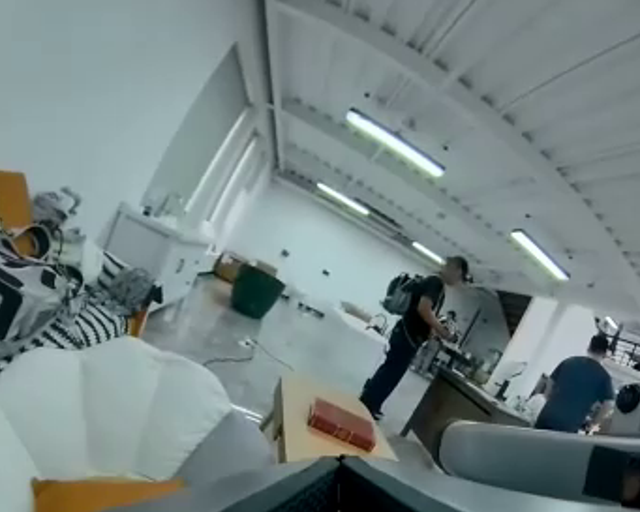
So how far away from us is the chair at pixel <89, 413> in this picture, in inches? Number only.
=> 22.2
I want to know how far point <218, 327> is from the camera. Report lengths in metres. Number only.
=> 2.830
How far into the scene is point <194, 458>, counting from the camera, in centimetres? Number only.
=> 66.1
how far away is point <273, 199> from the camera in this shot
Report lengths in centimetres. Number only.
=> 503.6
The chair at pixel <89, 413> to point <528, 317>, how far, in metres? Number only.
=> 5.941
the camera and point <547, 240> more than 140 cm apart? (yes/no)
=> Yes
